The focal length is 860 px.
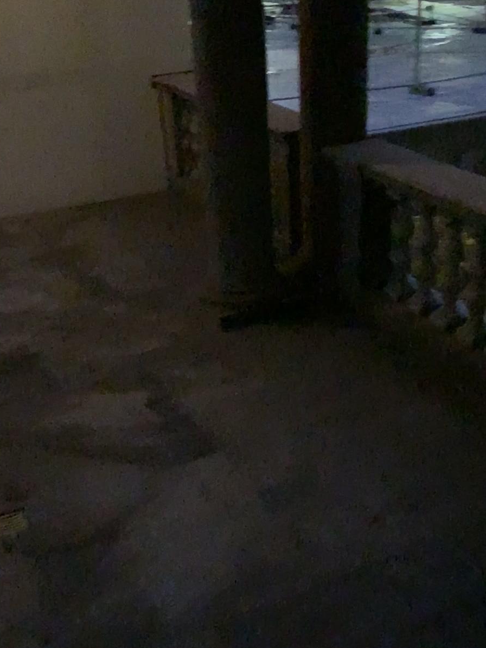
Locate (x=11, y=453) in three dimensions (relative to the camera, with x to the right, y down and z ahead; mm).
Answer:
(-1094, 612, 4133)

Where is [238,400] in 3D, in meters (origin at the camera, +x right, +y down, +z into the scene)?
(-0.02, 0.39, 4.44)

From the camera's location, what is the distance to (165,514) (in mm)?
3655

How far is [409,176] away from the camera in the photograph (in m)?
4.53

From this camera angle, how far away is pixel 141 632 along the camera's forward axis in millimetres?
3045

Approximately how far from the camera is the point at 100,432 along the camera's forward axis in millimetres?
4258

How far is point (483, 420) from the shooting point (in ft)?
13.5

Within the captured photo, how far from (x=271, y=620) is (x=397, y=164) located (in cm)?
260

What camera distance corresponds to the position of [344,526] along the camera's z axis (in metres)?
3.51

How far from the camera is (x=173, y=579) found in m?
3.29

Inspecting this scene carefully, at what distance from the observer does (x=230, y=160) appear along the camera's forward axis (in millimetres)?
4913

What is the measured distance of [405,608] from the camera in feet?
10.1

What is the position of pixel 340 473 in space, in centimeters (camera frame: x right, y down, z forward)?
(44, 67, 383)
